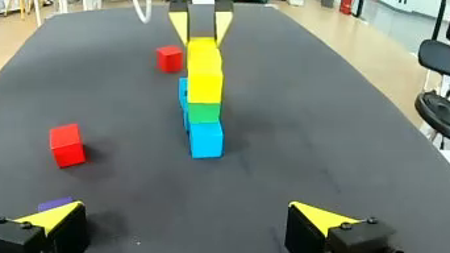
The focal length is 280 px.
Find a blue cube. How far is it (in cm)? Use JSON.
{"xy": [204, 135], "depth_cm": 27.1}
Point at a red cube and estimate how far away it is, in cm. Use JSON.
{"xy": [66, 145], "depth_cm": 24.6}
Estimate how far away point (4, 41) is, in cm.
263.4
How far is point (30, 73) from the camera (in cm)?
42.1
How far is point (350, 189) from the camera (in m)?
0.247
